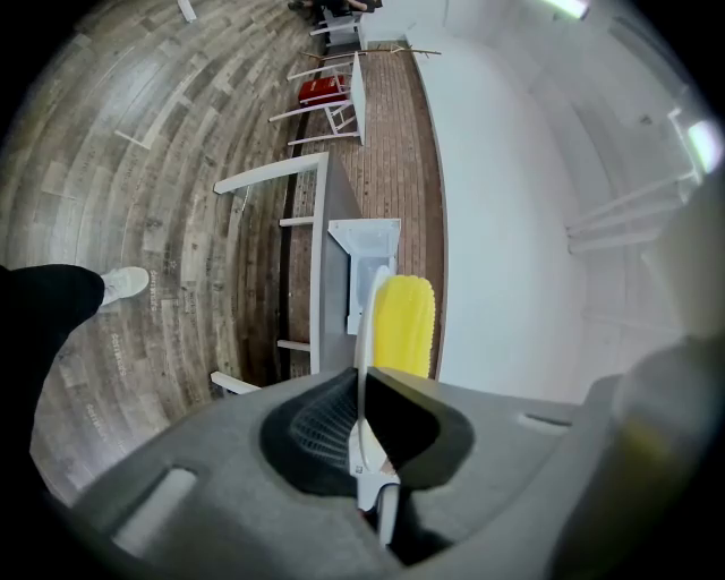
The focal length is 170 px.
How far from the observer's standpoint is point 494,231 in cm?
112.5

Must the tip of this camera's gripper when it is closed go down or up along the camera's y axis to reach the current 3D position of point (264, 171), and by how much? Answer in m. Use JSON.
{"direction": "up", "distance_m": 0.605}

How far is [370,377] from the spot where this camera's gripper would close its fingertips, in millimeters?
11

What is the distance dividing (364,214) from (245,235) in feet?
3.071

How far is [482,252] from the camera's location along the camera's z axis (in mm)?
1147

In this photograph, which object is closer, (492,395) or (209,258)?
(492,395)

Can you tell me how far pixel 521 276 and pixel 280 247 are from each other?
2.089 meters

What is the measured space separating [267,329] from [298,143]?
5.827 feet

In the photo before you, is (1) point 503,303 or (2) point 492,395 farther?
(1) point 503,303

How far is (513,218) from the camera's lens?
3.585 ft

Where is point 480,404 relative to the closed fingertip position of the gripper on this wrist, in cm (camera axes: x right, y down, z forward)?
(4.2, -0.4, -5.5)

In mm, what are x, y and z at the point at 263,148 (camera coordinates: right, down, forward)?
(-780, -1097, 1007)

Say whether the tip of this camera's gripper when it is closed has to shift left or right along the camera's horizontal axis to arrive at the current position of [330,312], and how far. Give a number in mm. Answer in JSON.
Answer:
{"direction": "left", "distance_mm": 135}

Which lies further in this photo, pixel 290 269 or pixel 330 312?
pixel 290 269

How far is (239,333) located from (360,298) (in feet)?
2.855

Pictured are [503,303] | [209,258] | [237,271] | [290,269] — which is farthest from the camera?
[290,269]

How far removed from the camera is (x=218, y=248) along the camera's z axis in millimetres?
816

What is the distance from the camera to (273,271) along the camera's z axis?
1.364m

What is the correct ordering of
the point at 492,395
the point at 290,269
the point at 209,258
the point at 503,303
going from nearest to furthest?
the point at 492,395 < the point at 209,258 < the point at 503,303 < the point at 290,269

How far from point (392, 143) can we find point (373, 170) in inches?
14.79

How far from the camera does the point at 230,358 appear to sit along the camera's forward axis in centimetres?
91.1

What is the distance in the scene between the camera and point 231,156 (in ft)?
2.495

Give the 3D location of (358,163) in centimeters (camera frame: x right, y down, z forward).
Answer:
(-3.9, -115.6, 137.7)

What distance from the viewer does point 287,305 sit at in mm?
1476

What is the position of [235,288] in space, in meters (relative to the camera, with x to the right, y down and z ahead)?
(-0.837, 0.000, 0.970)

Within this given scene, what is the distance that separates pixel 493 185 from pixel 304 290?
1.884 metres

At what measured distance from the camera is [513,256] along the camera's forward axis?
43.57 inches
